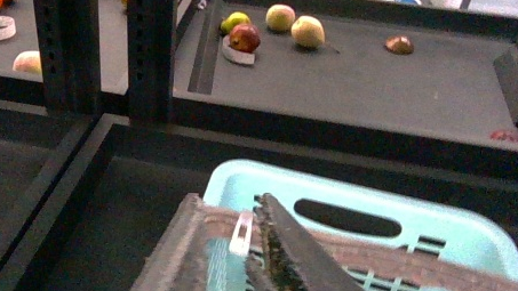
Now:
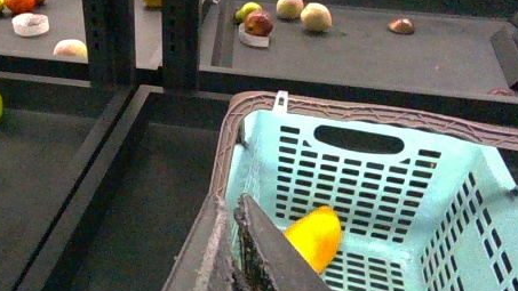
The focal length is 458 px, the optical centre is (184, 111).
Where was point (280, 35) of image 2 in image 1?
[268, 51]
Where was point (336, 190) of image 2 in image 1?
hidden
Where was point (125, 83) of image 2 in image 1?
[86, 111]
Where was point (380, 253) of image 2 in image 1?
out of view
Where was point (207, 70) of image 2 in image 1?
[181, 97]
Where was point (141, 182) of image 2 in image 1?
[93, 235]
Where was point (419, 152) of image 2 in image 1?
[419, 238]
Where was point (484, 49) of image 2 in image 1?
[486, 75]
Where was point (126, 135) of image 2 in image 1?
[79, 180]
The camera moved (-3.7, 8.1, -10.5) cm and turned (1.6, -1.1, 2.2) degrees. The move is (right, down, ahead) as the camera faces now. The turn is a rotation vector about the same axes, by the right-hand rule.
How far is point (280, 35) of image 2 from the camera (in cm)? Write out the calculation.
Same point in image 1: (268, 51)
Lens distortion: small
Corrected for the turn = (268, 51) rotated by (-1.6, 1.1, -2.2) degrees = (275, 60)
Disparity in y = 60 - 35 = 25 px
Pixels from centre = 60 - 111 = -51 px
Depth = (focal length × move down - pixels from centre × move ahead) / disparity = (458 × 8.1 - (-51) × (-10.5)) / 25 = (3709.8 - 535.5) / 25 = 3174.3 / 25 = 127.0 cm
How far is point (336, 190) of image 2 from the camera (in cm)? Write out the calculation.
Same point in image 1: hidden, so can't triangulate
Depth by eye ≈ 59.5 cm
